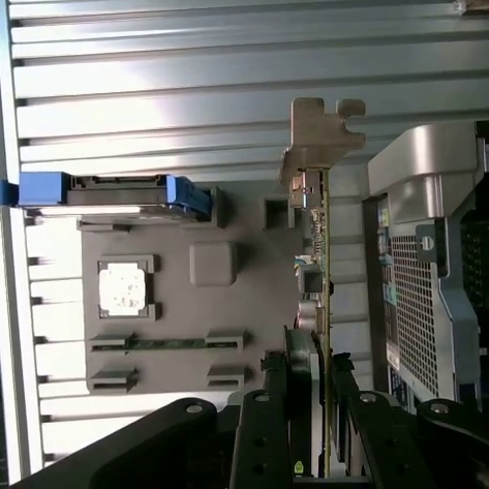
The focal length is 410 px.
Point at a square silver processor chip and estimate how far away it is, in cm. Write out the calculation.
Pixel: (123, 293)
Opposite edges: (122, 263), (122, 315)
Apparent size = 315 - 263 = 52 px
Real size ~ 5.1 cm
Depth = focal length * real size / apparent size = 410 * 5.1 / 52 = 40.2 cm
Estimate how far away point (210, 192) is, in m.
0.370
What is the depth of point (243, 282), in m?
0.408
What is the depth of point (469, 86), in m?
0.416
